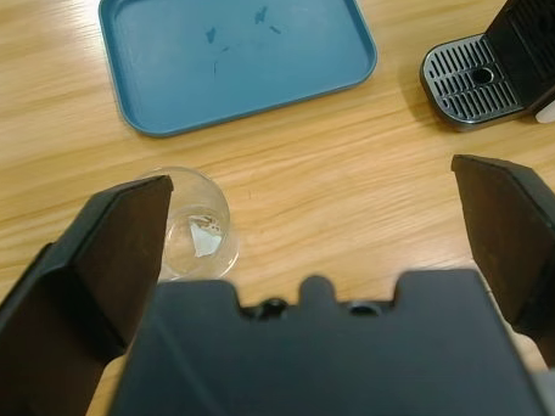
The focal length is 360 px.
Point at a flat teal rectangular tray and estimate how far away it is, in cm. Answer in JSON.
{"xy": [234, 31], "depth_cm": 35.0}
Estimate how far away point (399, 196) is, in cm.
31.5
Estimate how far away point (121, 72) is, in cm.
32.8
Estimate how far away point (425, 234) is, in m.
0.308
